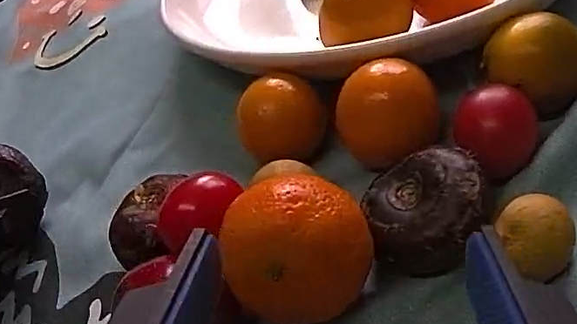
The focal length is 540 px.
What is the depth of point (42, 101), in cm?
30.8
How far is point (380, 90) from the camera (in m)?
0.18
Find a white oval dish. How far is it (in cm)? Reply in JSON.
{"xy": [234, 4], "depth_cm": 31.8}
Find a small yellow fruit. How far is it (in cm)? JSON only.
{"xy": [535, 228], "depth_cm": 14.1}
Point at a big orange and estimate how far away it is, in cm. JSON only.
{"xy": [293, 240], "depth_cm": 13.8}
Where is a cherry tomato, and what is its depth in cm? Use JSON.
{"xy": [496, 118], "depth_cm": 17.1}
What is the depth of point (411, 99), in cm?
18.3
